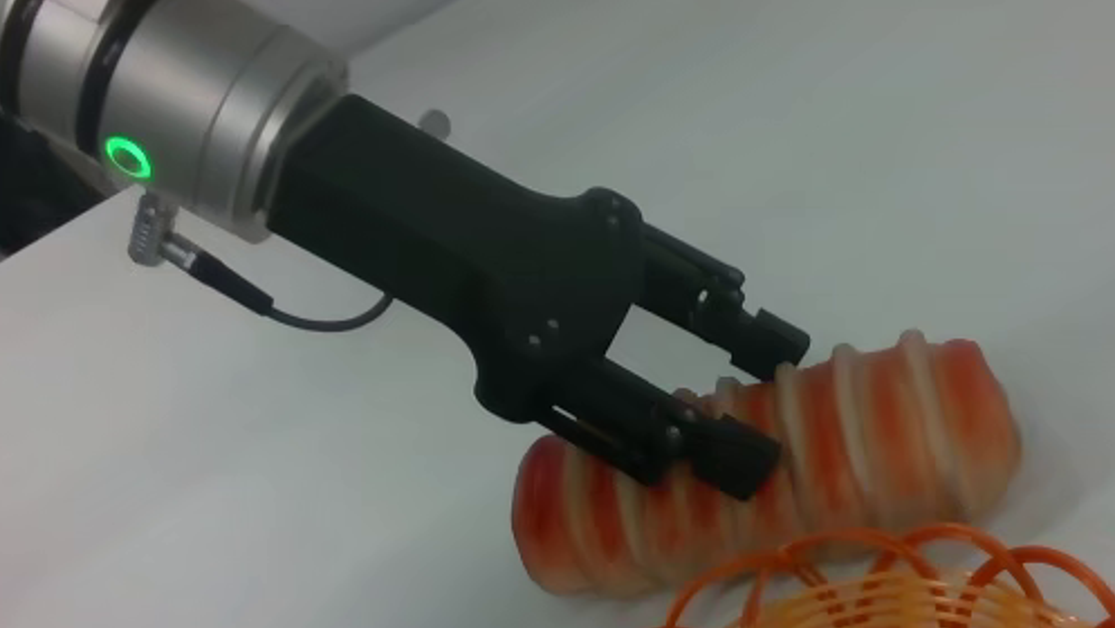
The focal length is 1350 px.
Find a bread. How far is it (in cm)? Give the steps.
Pixel: (898, 422)
Endpoints: (511, 525), (1012, 410)
Size in pixels = sqrt((1012 - 511)^2 + (525 - 410)^2) = 514 px
Physical size ≈ 14.9 cm
Distance from the camera = focal length * physical size / size in pixels = 1350 * 14.9 / 514 = 39.1 cm
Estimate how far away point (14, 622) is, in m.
0.511
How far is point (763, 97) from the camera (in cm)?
60.5
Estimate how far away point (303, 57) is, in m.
0.316
